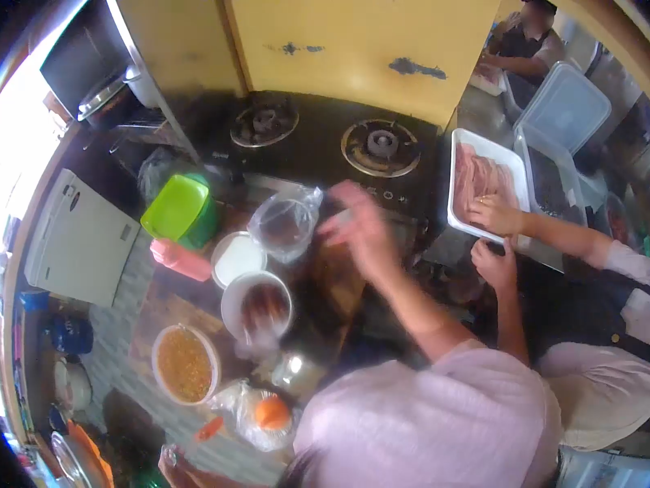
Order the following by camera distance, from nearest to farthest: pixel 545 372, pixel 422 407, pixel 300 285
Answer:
1. pixel 422 407
2. pixel 545 372
3. pixel 300 285

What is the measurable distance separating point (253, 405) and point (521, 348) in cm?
62.8

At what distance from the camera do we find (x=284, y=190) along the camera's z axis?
0.586m

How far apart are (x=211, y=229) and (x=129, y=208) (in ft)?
4.173

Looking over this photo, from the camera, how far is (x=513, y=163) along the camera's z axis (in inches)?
20.99

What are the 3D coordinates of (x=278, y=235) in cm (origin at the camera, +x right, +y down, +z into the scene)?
(-10.6, -2.0, 56.5)

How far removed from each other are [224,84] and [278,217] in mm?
776

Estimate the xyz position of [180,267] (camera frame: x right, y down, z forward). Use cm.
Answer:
(-36.0, 5.4, 54.3)

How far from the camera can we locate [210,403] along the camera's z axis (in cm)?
50.0

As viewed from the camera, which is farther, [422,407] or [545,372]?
[545,372]

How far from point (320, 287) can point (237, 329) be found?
0.772 ft

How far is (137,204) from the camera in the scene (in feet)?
4.535

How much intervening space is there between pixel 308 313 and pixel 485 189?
1.802 feet

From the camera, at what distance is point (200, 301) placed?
28.41 inches

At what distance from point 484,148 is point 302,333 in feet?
2.340

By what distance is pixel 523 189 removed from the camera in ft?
1.581

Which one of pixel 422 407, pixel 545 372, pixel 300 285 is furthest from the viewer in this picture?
pixel 300 285

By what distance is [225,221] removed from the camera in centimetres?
73.0

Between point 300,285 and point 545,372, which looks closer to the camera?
point 545,372

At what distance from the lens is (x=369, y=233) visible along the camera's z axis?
31.3cm

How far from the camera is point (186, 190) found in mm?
590

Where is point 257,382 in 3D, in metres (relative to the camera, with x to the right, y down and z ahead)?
(-0.177, 0.349, 0.550)
